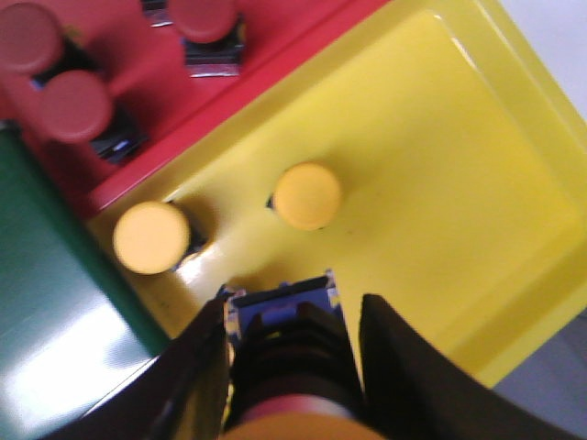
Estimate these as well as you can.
Which of the yellow button at (151, 233) or the red button at (76, 103) sits with a smaller gap to the image's upper border? the red button
If the red-capped push button at (204, 22) started tipping sideways toward the red button at (76, 103), which side of the red-capped push button at (204, 22), left or right as the camera sees it, would need a brace? left
If the picture were gradually cropped from its left side, which of the red-capped push button at (204, 22) or the red button at (76, 103) would survive longer? the red-capped push button
Treated as a south-up map, would the red button at (76, 103) lie to the north of the yellow button at (151, 233)? no
